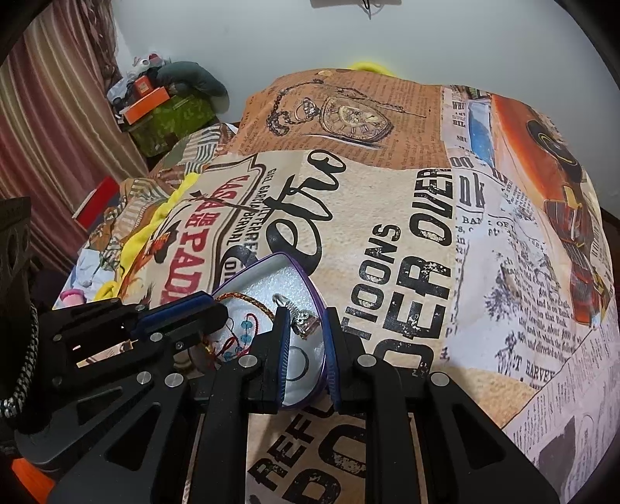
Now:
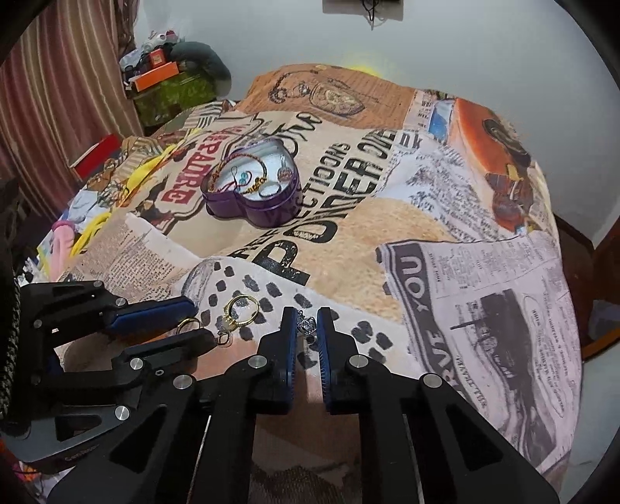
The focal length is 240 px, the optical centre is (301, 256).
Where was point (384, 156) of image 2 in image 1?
[447, 238]
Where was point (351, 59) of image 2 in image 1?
[353, 55]
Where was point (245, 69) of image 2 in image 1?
[240, 82]
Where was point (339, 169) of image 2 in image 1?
[391, 287]
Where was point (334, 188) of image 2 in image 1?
[385, 326]
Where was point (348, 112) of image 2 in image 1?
[374, 136]
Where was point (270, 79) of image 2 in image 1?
[266, 101]
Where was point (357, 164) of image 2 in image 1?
[415, 270]
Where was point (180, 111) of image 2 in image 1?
[177, 140]
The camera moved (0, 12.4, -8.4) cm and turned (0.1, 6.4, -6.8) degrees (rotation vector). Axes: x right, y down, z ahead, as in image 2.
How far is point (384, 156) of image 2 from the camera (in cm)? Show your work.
Same point in image 1: (447, 238)
Lens distortion: too large to triangulate
Estimated depth ≈ 27.2 cm
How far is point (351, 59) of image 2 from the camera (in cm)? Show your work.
Same point in image 1: (353, 55)
Lens distortion: too large to triangulate
Estimated depth ≈ 93.7 cm
